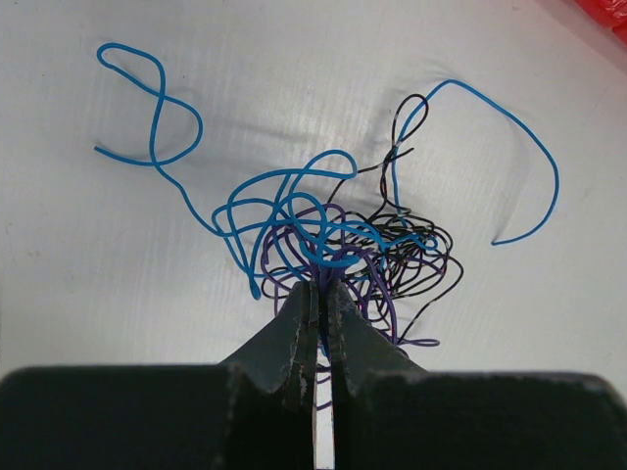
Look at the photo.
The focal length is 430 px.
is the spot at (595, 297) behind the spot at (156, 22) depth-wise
Yes.
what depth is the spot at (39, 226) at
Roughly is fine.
208 mm.
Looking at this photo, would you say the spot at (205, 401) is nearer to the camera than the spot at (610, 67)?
Yes.
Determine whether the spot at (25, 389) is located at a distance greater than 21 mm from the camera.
Yes.
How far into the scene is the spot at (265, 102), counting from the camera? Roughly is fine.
About 207 mm.
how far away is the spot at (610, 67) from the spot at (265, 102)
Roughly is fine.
Around 196 mm.
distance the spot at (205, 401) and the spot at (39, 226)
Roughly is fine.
It's about 217 mm.
